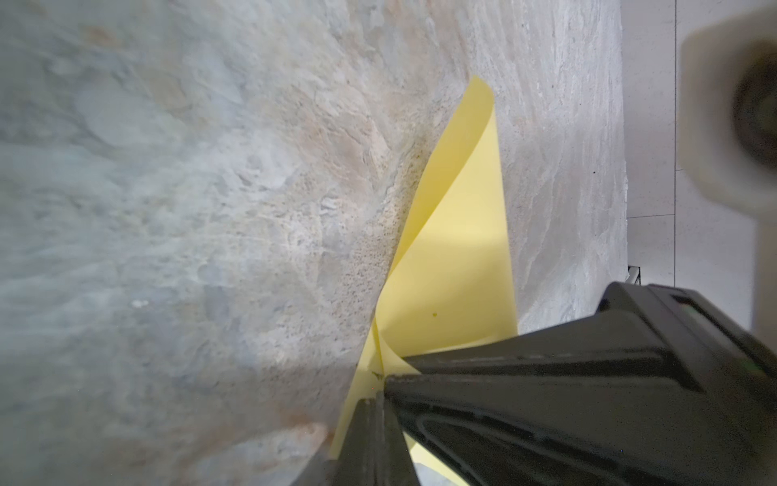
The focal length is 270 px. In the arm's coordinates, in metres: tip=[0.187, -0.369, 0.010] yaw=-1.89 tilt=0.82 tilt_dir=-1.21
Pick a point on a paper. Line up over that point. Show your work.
Paper: pixel (455, 252)
Where the gripper would land: (378, 406)
Offset right in the picture: about 0.038 m
Offset up in the picture: about 0.050 m
Picture right, in the arm's axes = (cos(yaw), sin(yaw)) = (cos(-1.89), sin(-1.89)) = (-0.314, -0.949)
Picture up, in the arm's axes = (-sin(yaw), cos(yaw)) = (0.949, -0.314)
Move = offset right * picture right + offset up * picture up = 0.038 * (-0.314, -0.949) + 0.050 * (0.949, -0.314) = (0.036, -0.052) m
New position = tip + move = (0.187, -0.369) + (0.036, -0.052) = (0.223, -0.421) m
Length of the move = sqrt(0.036^2 + (-0.052)^2) = 0.063 m
Lined up to begin with (within 0.02 m)? 0.063 >= 0.02, so no
